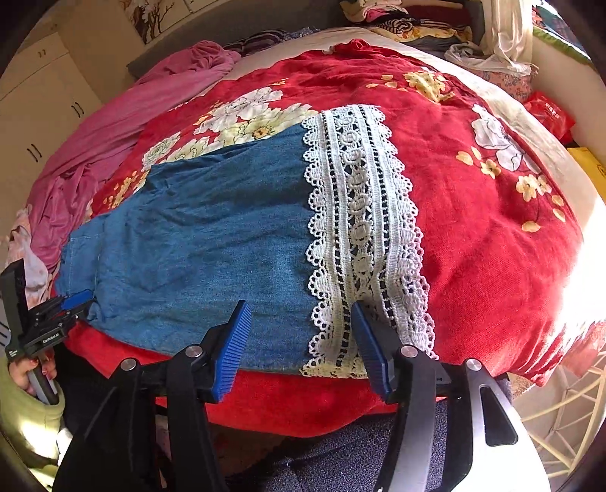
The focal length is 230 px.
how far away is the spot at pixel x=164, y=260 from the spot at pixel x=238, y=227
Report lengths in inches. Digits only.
3.3

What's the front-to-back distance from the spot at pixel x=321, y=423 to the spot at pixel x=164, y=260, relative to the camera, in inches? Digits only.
3.2

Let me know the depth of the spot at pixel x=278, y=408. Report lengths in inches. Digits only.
4.7

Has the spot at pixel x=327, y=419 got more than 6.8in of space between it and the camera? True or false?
False

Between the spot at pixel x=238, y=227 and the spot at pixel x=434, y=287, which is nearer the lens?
spot at pixel x=434, y=287

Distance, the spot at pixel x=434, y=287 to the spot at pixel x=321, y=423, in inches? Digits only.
3.9

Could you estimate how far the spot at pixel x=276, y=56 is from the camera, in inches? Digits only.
30.4

